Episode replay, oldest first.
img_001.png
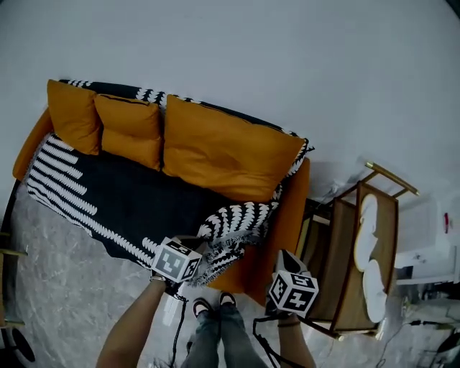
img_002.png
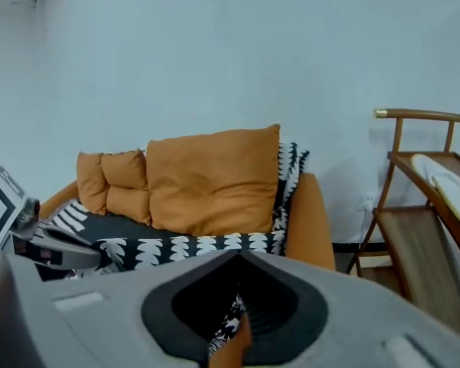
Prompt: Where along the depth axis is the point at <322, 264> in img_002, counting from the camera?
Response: 23.8 cm.

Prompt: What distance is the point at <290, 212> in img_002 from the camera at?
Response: The depth is 40.6 cm.

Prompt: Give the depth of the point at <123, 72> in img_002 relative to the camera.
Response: Maybe 52.2 cm.

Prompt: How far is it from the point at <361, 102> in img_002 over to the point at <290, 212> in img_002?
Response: Best guess: 41.4 cm.

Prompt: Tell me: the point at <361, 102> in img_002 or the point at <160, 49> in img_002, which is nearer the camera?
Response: The nearer one is the point at <361, 102> in img_002.

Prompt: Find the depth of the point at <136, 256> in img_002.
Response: It's 21.9 cm away.

